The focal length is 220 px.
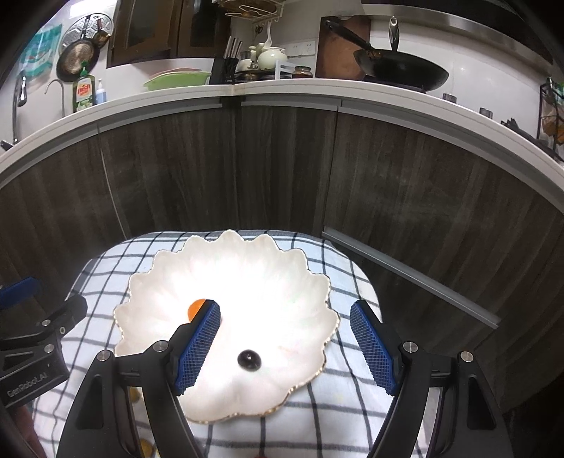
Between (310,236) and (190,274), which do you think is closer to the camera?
(190,274)

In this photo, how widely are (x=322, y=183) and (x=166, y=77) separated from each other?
0.76 metres

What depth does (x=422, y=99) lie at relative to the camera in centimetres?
27.1

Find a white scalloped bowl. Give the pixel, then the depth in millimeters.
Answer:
(282,268), 330 millimeters

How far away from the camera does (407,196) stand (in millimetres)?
408

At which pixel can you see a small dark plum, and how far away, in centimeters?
(249, 359), 22.3 centimeters

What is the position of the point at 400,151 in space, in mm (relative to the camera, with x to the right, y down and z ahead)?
(237, -188, 374)

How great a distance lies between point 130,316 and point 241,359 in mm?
161

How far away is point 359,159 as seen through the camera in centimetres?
44.6

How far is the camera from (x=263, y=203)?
732 millimetres

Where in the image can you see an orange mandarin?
[196,307]

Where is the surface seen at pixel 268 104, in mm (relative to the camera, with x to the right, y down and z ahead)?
(-49, -396, 530)

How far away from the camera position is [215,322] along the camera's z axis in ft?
0.35

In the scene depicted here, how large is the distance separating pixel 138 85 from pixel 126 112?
597 millimetres

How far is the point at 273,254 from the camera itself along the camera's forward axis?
338 millimetres

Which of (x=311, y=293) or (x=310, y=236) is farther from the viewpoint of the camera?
(x=310, y=236)

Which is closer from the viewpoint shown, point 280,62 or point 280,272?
point 280,272

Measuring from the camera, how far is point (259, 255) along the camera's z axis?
13.59 inches

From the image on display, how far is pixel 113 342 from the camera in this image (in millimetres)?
227

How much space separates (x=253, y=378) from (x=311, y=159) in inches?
19.73
